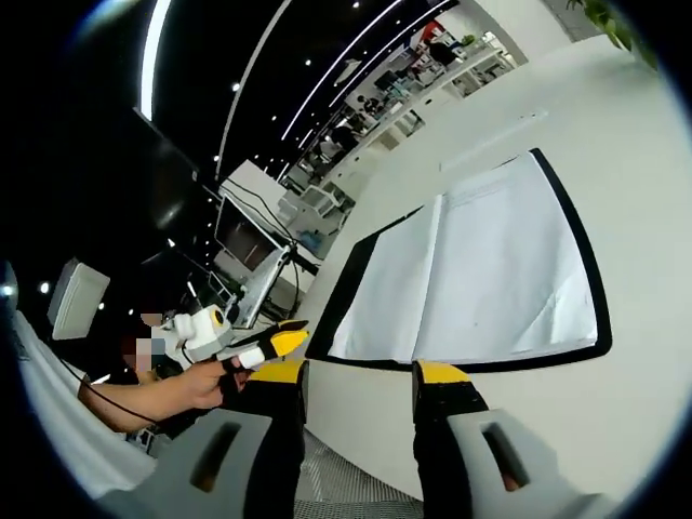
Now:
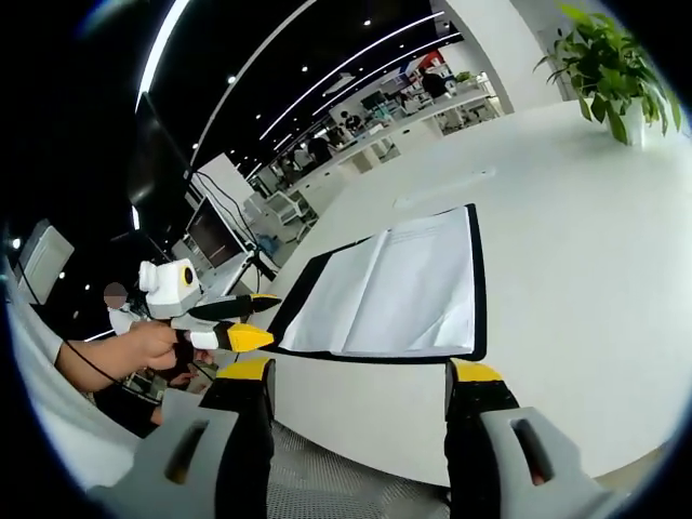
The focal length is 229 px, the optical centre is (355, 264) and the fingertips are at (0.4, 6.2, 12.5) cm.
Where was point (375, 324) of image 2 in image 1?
[455, 317]
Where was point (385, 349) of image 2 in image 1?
[476, 353]
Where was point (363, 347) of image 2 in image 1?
[444, 351]
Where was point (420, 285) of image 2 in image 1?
[507, 256]
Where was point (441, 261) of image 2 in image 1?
[526, 218]
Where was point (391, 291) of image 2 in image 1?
[469, 268]
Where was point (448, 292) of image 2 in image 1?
[550, 260]
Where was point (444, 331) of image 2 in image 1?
[560, 319]
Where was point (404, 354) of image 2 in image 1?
[506, 357]
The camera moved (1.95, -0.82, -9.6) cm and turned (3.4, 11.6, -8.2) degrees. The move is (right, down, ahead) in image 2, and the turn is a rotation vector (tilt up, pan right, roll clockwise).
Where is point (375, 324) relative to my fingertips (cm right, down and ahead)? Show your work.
Match in image 1: (455, 317)
Lens distortion: too large to triangulate
Estimated depth ≈ 32.0 cm
Right of the camera ≈ 2.9 cm
Down from the camera ≈ 8.7 cm
Offset = (right, down, depth) − fingertips = (2.9, 8.7, 32.0) − (0.4, 6.2, 12.5) = (2.5, 2.5, 19.5) cm
Between the fingers? no
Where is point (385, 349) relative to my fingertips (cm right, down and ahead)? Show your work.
Match in image 1: (476, 353)
Lens distortion: too large to triangulate
Estimated depth ≈ 27.6 cm
Right of the camera ≈ 3.8 cm
Down from the camera ≈ 10.9 cm
Offset = (right, down, depth) − fingertips = (3.8, 10.9, 27.6) − (0.4, 6.2, 12.5) = (3.4, 4.7, 15.1) cm
Between the fingers? no
